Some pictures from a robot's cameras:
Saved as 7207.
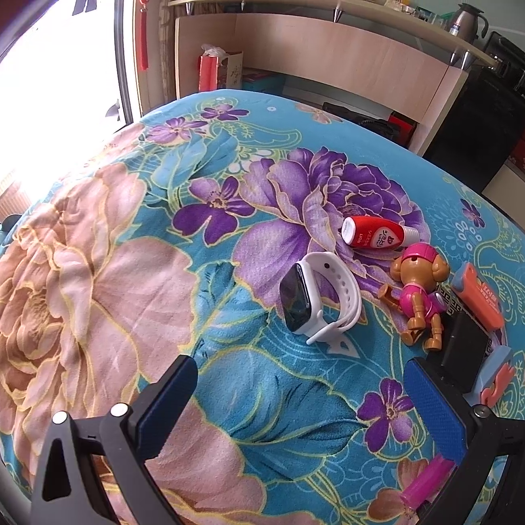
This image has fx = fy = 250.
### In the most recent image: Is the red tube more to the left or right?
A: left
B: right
B

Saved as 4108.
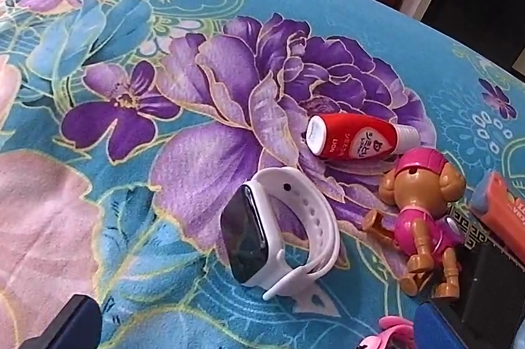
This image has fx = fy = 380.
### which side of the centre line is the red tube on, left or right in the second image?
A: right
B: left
A

